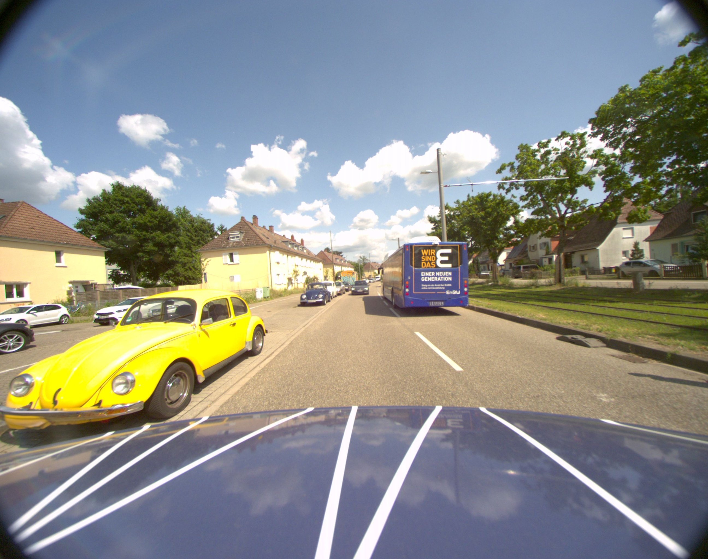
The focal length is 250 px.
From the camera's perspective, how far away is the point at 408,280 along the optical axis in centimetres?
877

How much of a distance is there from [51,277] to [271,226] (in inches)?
948

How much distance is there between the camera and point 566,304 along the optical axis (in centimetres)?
1144

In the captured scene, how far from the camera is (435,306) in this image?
872 cm

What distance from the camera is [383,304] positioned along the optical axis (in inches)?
640

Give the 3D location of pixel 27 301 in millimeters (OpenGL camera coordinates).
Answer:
(-26087, -1526, -19806)

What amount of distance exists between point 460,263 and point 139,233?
1328 inches

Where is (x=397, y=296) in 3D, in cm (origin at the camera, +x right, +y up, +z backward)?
(190, -66, -1121)

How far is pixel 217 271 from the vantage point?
102ft

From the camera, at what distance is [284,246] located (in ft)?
124

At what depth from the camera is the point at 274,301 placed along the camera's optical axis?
848 inches

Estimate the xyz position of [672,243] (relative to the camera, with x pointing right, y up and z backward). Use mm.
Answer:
(29238, 3567, -22912)

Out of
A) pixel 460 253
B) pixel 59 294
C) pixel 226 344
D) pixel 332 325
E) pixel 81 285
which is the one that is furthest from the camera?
pixel 81 285

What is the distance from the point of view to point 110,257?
29.1m

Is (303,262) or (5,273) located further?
(303,262)

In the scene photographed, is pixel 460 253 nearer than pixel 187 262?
Yes

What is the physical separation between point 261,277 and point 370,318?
76.7ft

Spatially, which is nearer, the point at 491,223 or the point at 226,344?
the point at 226,344

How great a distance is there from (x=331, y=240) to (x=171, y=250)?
24607 mm

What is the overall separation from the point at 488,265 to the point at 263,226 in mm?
54625

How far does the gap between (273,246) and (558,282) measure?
28.7 metres

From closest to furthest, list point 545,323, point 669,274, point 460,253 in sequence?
point 545,323 < point 460,253 < point 669,274

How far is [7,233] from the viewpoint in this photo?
1917 centimetres
